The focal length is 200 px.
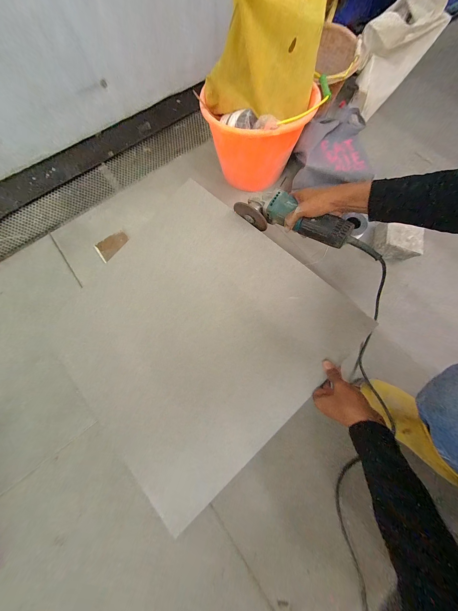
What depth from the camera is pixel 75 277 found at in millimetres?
598

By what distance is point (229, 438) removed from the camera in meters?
0.425

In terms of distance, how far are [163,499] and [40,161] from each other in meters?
0.993

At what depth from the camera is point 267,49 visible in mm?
419

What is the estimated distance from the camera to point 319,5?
16.79 inches

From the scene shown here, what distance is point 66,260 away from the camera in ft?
2.035

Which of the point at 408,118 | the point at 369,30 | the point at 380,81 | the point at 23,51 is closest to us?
the point at 23,51

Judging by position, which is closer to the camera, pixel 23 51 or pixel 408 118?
pixel 23 51

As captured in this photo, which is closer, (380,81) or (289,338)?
(289,338)

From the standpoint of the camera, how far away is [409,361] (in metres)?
0.511

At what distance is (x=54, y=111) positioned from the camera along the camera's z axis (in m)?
0.572

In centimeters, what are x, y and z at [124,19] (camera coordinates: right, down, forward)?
(-27.7, -76.1, 53.0)

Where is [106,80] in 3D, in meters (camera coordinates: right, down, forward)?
(-0.368, -0.672, 0.596)

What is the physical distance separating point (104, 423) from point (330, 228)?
0.680 metres

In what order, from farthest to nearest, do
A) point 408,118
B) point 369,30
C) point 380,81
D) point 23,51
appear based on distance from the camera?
point 408,118
point 380,81
point 369,30
point 23,51

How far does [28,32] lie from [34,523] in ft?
3.805

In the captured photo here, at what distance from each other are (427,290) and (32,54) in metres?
1.191

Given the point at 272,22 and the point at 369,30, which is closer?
the point at 272,22

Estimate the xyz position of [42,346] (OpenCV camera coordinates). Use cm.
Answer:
(-51.6, 11.4, 55.2)

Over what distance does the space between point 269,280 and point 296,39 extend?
511 mm

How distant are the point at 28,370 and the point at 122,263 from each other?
1.247 feet

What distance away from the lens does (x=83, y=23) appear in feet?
1.623

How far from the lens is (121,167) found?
2.435 feet
